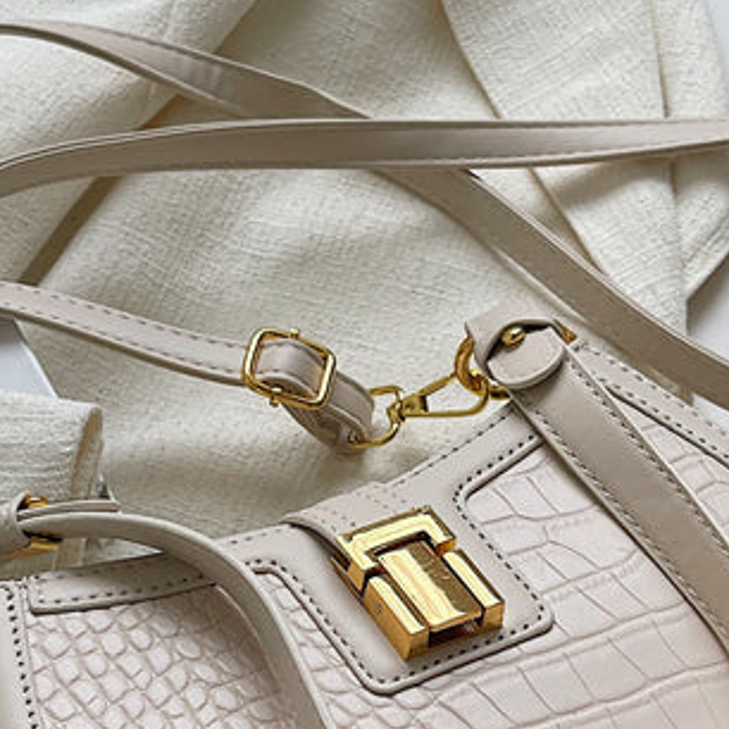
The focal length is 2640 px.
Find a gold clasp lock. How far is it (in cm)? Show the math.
Location: (418, 582)
Edges: (356, 532), (484, 632)
Size in pixels = sqrt((484 - 356)^2 + (632 - 532)^2) = 162 px
Actual size: about 3.5 cm
Depth = focal length * actual size / size in pixels = 2640 * 3.5 / 162 = 57.0 cm
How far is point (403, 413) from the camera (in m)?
0.651
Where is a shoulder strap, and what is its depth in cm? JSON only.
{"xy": [422, 177], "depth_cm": 69.6}
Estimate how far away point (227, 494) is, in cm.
66.1
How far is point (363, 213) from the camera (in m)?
0.699
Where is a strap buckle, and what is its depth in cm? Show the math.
Location: (427, 396)
Edges: (351, 441), (484, 375)
Size in pixels = sqrt((484 - 351)^2 + (441 - 375)^2) = 148 px
Actual size: about 3.6 cm
Depth = focal length * actual size / size in pixels = 2640 * 3.6 / 148 = 64.2 cm
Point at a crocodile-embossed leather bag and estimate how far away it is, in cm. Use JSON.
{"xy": [403, 644], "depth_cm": 56.9}
